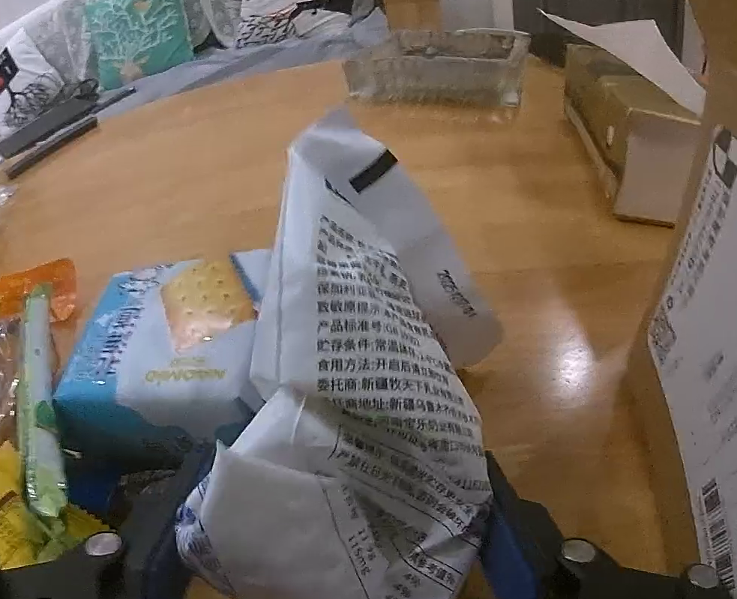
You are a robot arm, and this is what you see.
(1) From where this photo was taken, how far away is the surface at x=590, y=54? In cm, please. Format: JSON
Solution: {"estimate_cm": 25.5}
(2) Work out how far the surface at x=676, y=527 is from the camera's viewpoint. In cm, please. Format: JSON
Solution: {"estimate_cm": 10.1}
(3) how far the surface at x=40, y=331 from the surface at x=40, y=104
In cm, please. Format: JSON
Solution: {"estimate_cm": 178.3}
